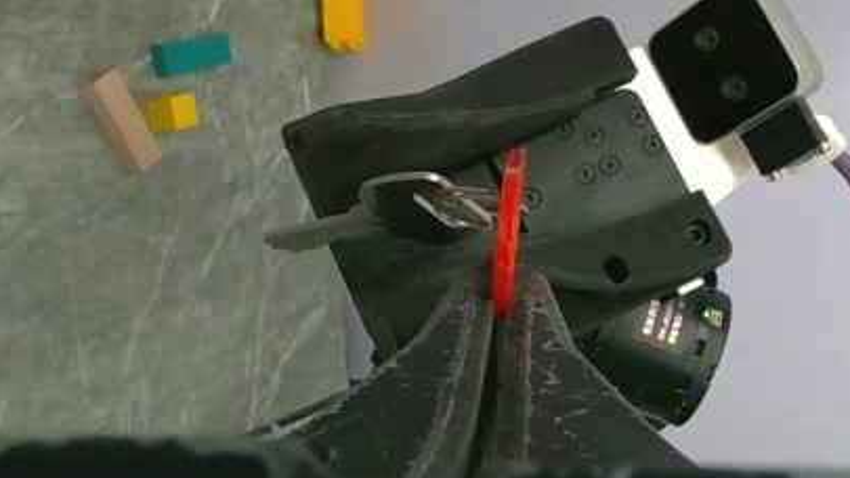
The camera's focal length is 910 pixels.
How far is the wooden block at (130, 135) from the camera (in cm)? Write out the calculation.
Physical size ≈ 7.3 cm
Endpoints: (99, 79), (149, 169)
Size in pixels = √((149 - 99)² + (169 - 79)²) = 103 px
Distance from the camera = focal length × physical size / size in pixels = 910 × 7.3 / 103 = 64.5 cm
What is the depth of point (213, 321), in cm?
74.0
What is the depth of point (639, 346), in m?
0.323
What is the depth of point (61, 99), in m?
0.616
